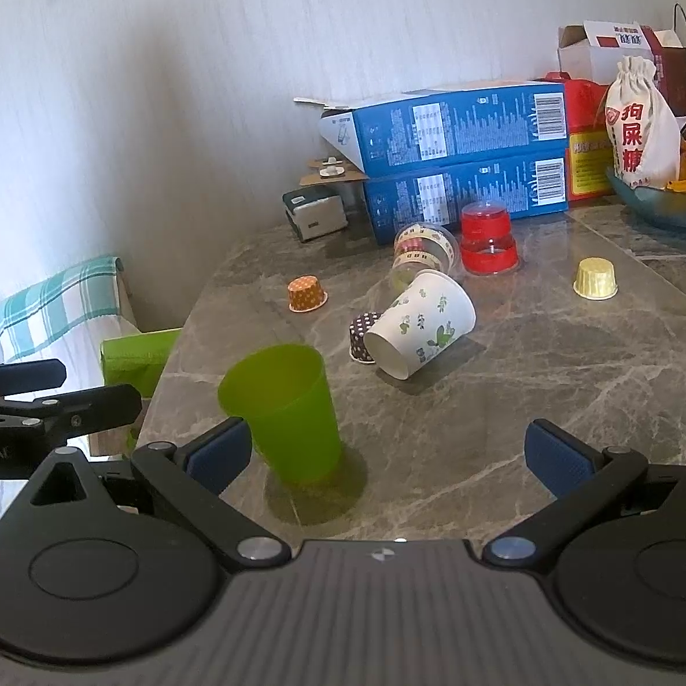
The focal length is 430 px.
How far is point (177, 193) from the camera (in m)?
0.810
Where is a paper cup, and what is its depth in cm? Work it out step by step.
Pixel: (421, 323)
Edge pixels: (372, 356), (463, 289)
Size in the image = sqrt((463 - 372)^2 + (356 - 289)^2) = 113 px
True size: about 10.0 cm
Depth = focal length * true size / size in the image = 430 * 10.0 / 113 = 38.1 cm
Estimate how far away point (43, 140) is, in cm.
68.1
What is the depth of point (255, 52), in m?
0.694
